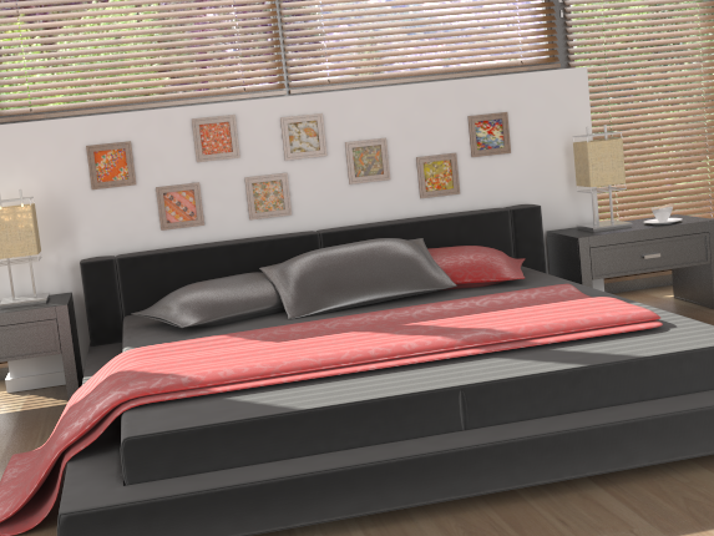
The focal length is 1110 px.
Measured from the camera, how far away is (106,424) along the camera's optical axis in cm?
315

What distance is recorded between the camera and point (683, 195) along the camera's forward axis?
19.3 feet

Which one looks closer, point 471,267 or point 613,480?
point 613,480

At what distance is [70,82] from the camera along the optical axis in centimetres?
521

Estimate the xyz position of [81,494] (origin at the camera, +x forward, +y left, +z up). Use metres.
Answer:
(2.83, 0.70, -0.58)

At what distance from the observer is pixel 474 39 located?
18.3 ft

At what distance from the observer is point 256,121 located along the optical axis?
512cm

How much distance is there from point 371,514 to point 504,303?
1380 mm

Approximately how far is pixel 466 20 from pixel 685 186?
1.50 meters

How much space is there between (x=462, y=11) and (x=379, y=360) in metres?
2.75

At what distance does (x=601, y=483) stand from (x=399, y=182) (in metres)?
2.49

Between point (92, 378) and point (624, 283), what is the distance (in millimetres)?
3146

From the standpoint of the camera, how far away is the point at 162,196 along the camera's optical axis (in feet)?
16.6

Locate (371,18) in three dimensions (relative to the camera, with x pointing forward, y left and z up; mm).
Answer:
(5470, -74, 1241)

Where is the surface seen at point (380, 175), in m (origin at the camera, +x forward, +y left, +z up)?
(5.26, -0.11, 0.44)

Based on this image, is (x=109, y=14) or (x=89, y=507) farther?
(x=109, y=14)

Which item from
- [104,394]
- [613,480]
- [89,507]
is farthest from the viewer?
[104,394]

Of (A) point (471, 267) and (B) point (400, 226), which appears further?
(B) point (400, 226)

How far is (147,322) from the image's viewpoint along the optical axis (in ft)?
15.3

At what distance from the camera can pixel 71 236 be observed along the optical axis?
501cm

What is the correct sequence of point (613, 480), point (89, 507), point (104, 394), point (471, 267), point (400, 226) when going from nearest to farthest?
1. point (89, 507)
2. point (613, 480)
3. point (104, 394)
4. point (471, 267)
5. point (400, 226)

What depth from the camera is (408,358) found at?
11.0ft

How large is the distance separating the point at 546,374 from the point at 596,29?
3107 mm
